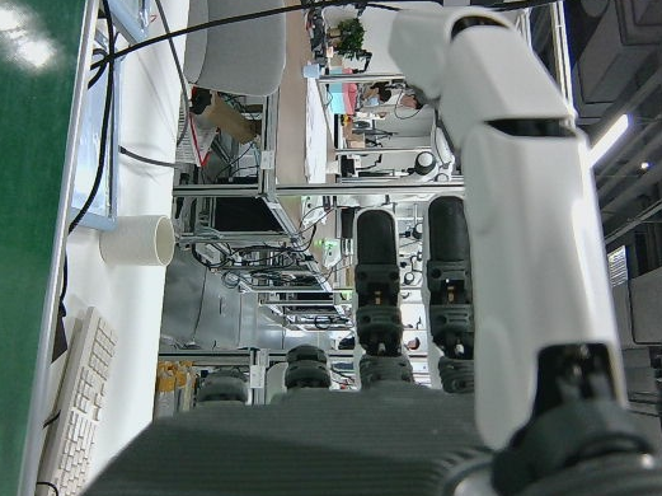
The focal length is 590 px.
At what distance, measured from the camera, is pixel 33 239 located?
0.30 meters

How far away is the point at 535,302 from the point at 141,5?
934 millimetres

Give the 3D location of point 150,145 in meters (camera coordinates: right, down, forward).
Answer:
(-0.350, -0.199, 1.135)

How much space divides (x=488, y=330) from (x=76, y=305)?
86.4 centimetres

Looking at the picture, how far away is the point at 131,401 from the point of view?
104.3 cm

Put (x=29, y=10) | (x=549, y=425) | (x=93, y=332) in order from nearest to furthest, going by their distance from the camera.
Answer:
(x=549, y=425) < (x=29, y=10) < (x=93, y=332)

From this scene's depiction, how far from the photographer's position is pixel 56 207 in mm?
322

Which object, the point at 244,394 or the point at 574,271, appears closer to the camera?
the point at 574,271

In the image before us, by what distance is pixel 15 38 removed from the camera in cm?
28.0

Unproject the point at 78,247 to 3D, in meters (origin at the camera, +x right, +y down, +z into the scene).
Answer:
(-0.370, -0.001, 0.858)

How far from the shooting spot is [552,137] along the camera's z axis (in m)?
0.09

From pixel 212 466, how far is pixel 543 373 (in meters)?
0.05

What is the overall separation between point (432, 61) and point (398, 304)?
0.413ft

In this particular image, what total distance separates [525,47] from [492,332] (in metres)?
0.05

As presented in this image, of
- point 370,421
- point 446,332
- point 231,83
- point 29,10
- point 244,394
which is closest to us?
point 370,421

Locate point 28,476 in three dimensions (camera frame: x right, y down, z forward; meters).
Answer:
(-0.153, 0.115, 0.298)

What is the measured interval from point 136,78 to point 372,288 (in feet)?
3.22

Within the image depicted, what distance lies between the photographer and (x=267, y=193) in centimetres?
232.1

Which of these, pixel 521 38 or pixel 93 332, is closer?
pixel 521 38

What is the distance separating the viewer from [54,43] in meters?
0.32

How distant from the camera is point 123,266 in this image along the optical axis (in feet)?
3.33

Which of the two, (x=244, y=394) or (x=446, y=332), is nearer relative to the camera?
(x=244, y=394)

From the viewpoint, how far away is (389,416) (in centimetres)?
10.1
